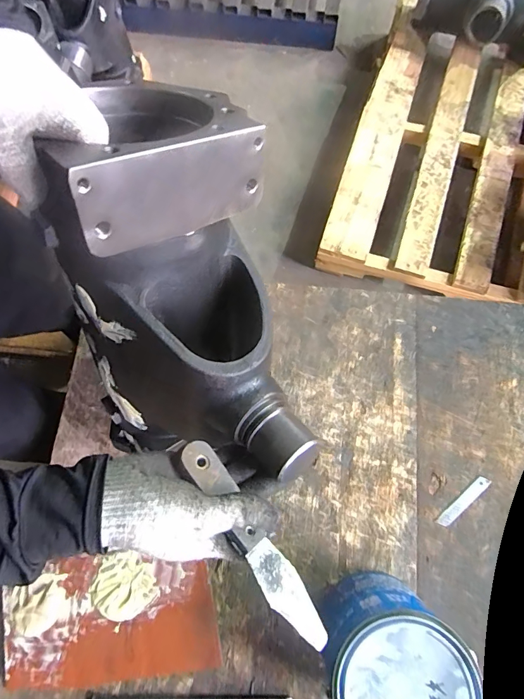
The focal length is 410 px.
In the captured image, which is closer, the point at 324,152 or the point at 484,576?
the point at 484,576

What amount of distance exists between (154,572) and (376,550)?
0.331m

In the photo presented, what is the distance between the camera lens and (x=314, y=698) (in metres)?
0.565

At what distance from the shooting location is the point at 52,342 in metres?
1.113

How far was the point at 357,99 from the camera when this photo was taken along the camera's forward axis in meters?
1.456

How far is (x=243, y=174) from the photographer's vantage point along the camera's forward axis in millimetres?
331

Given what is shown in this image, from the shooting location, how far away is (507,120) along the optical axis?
1220mm

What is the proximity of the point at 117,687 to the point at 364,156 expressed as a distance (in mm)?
1357

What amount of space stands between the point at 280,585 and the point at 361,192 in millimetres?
1122

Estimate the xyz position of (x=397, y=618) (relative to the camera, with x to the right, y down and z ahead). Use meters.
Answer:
(0.147, 0.292, 0.441)

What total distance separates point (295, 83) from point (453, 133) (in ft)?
1.992

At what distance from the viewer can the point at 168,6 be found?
1487 mm

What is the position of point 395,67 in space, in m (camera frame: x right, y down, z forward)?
(0.423, -0.895, 1.290)

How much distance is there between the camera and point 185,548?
0.290 meters

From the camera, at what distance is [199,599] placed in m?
0.595

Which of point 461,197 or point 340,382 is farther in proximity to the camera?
point 461,197

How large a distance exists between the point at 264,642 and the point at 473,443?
428 mm

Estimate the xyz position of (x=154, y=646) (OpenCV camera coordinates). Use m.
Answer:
(-0.152, 0.420, 0.575)

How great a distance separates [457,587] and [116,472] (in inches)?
21.62

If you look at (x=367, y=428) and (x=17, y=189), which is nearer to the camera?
(x=17, y=189)

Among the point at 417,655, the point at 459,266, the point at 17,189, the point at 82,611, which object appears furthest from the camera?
the point at 459,266

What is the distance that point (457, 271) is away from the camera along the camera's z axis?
3.656 feet

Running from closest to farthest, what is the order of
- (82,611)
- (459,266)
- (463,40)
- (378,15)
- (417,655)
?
1. (417,655)
2. (82,611)
3. (459,266)
4. (463,40)
5. (378,15)
